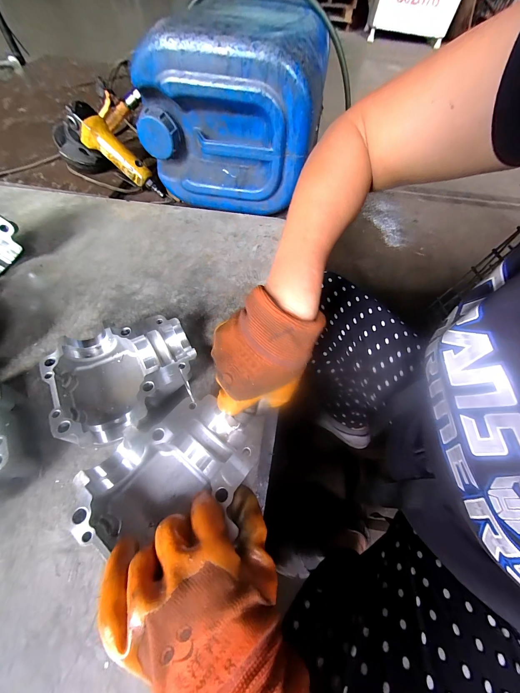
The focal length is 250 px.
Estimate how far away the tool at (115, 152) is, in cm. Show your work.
Edge pixels: (106, 89), (149, 189)
Actual span across the line of sight ≈ 22.2 cm
Apparent span = sqrt((149 - 106)^2 + (189 - 89)^2) = 109 px
Distance from the camera = focal length * actual span / apparent span = 250 * 22.2 / 109 = 50.9 cm
